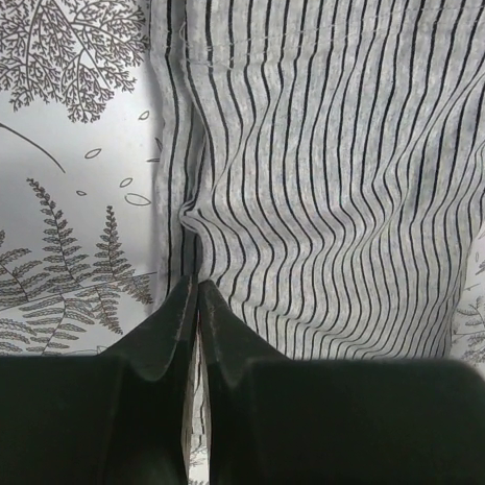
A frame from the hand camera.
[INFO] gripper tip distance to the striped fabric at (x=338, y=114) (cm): 8.3
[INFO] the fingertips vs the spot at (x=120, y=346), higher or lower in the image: higher
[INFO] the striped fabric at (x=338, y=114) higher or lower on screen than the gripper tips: higher
